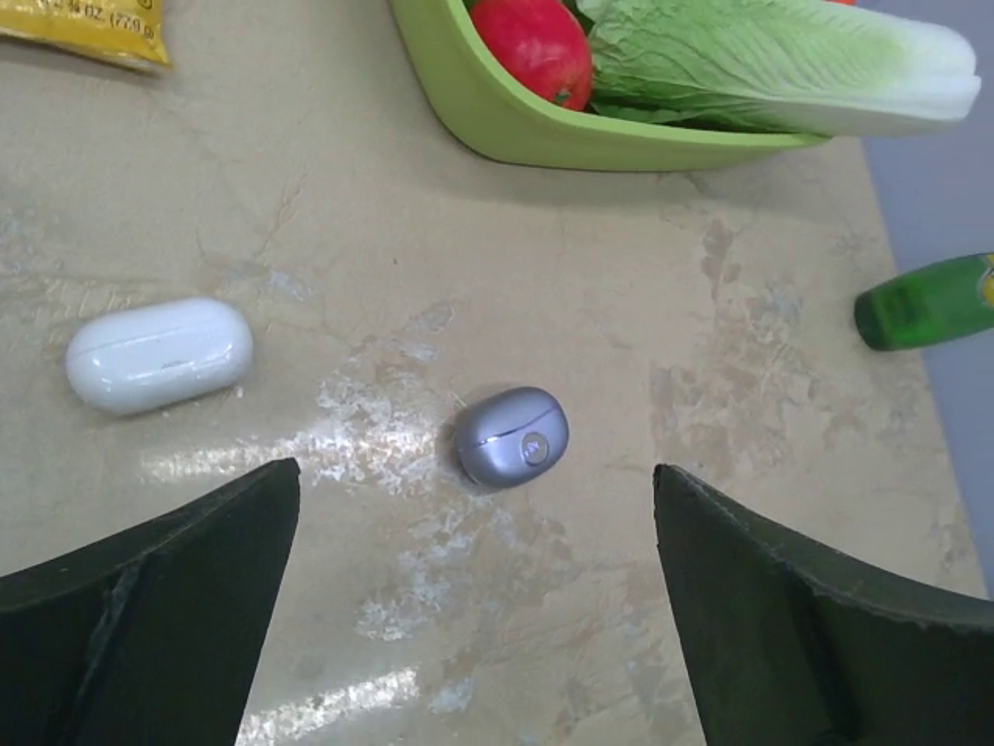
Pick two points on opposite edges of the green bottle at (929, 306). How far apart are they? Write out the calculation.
Physical span ~ 6.6 cm
Edge pixels: (919, 269), (939, 343)
Span in pixels = sqrt((939 - 919)**2 + (343 - 269)**2) = 77 px
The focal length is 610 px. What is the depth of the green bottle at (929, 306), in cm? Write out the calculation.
Depth = focal length * physical span / span in pixels = 610 * 6.6 / 77 = 52.3 cm
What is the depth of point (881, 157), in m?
0.683
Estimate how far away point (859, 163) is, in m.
0.639
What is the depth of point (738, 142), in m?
0.376
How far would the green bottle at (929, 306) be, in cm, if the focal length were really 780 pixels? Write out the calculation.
Depth = focal length * physical span / span in pixels = 780 * 6.6 / 77 = 66.9 cm
